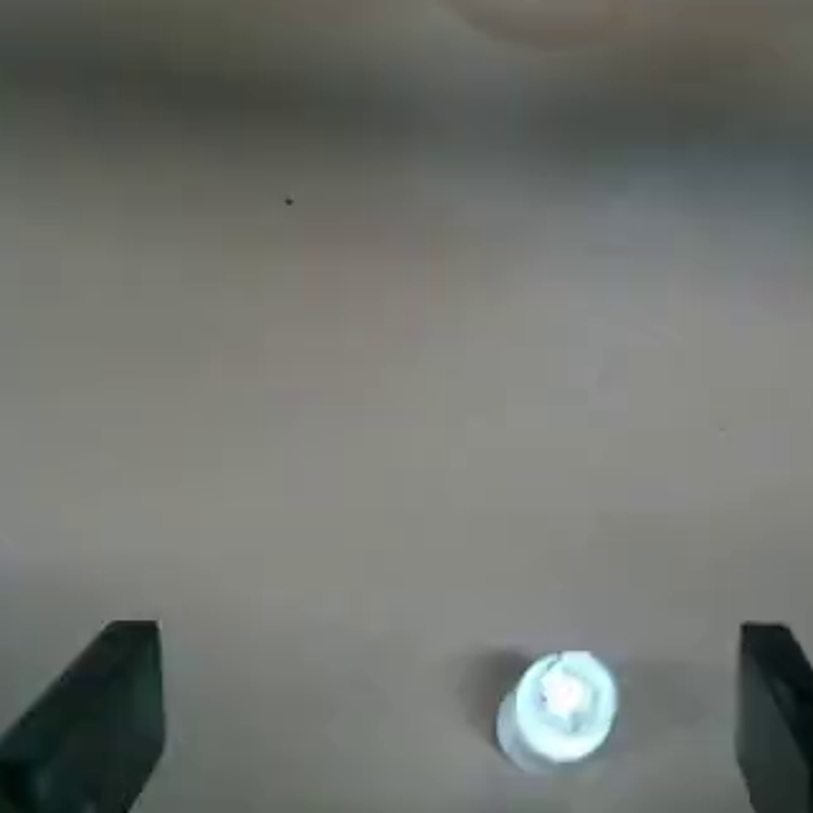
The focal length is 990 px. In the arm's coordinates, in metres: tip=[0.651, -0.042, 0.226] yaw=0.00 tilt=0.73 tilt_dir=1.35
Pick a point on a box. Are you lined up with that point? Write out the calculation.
Box: pixel (558, 710)
Where the gripper would land if lowered straight down: (375, 810)
Offset right in the image ≈ 0.056 m
Offset up in the image ≈ 0.026 m
Image right, in the arm's axes = (cos(yaw), sin(yaw)) = (cos(0.00), sin(0.00)) = (1.000, 0.000)
Image up, in the arm's axes = (-sin(yaw), cos(yaw)) = (0.000, 1.000)
Move = offset right × image right + offset up × image up = 0.056 × (1.000, 0.000) + 0.026 × (0.000, 1.000) = (0.056, 0.026) m
Goal = tip + move = (0.651, -0.042) + (0.056, 0.026) = (0.707, -0.016) m
Distance to move = √(0.056² + 0.026²) = 0.062 m
Lined up (within 0.02 m)? 0.062 ≥ 0.02, so no
